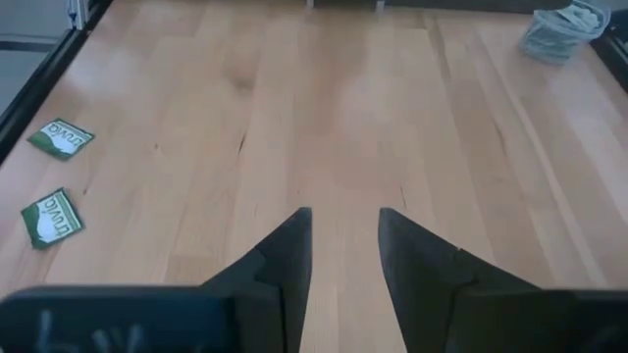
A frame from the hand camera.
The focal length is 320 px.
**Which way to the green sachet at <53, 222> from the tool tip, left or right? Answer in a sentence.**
From the hand's current position, the green sachet at <53, 222> is to the left.

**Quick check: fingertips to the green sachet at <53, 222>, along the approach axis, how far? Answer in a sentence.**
Projected onto the approach axis, the distance from the fingertips to the green sachet at <53, 222> comes to 14.9 cm.

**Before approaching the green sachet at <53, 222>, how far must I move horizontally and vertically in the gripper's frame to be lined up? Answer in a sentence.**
To center the green sachet at <53, 222> on the tool axis, the gripper moves 23.9 cm left and 8.0 cm down.

